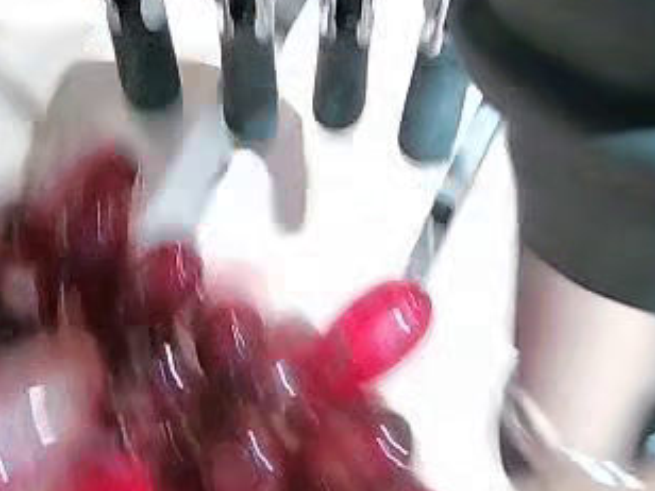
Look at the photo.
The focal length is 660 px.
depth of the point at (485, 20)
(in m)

0.056 m

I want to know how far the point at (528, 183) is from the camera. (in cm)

6.1 cm

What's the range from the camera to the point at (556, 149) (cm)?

5.4 cm

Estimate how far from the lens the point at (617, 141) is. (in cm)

4.7 cm

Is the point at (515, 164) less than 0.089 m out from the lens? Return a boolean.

true

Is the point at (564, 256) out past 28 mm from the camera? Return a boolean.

true

